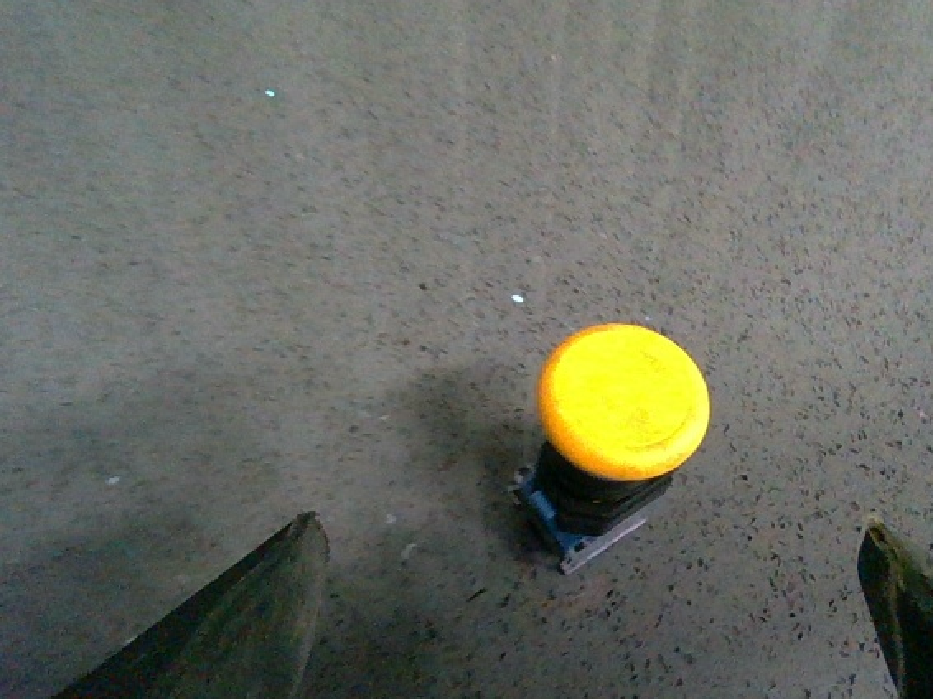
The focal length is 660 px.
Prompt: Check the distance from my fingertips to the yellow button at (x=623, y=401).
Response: 40 mm from the fingertips.

